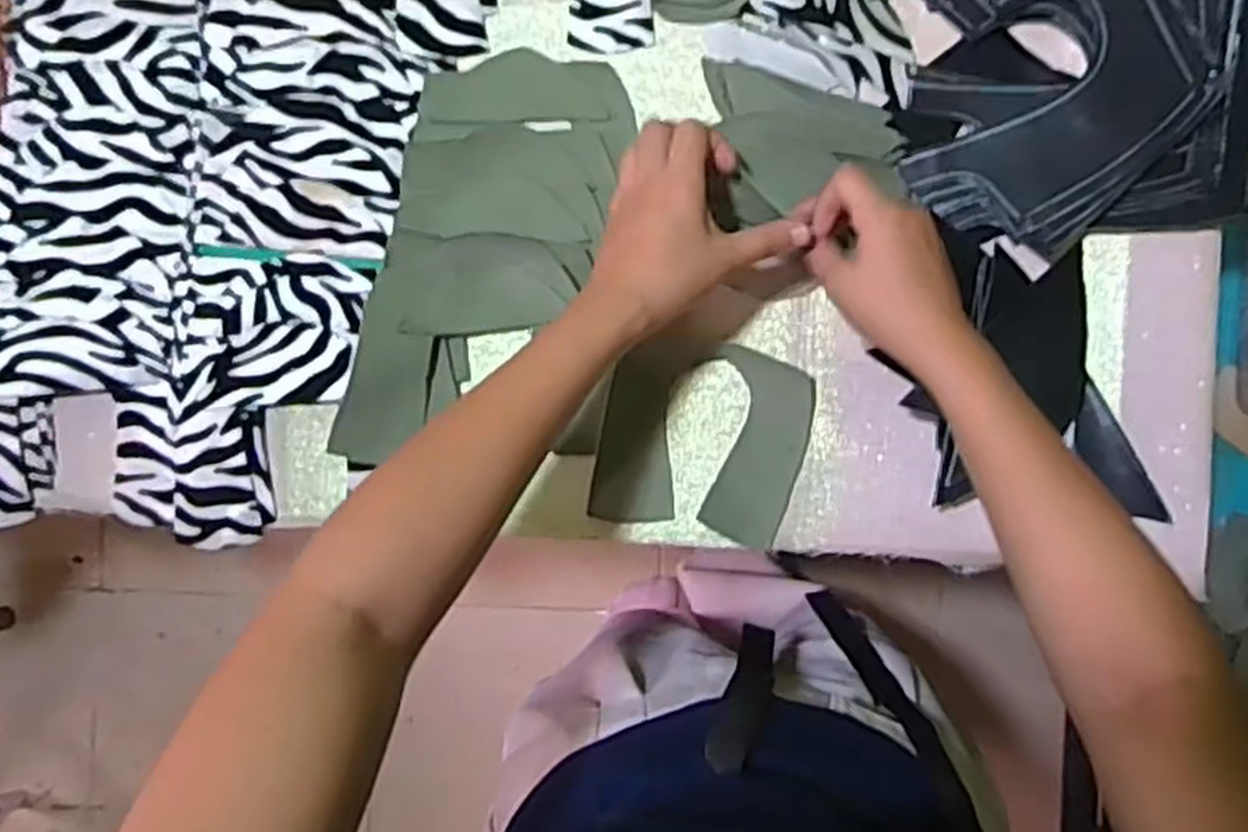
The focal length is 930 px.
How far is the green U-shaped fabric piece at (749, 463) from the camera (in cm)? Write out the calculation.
Edges: (602, 419), (805, 456)
True size ≈ 12.8 cm
Size in the image = sqrt((805 - 602)^2 + (456 - 419)^2) = 206 px
Distance = focal length * true size / size in the image = 930 * 12.8 / 206 = 57.8 cm
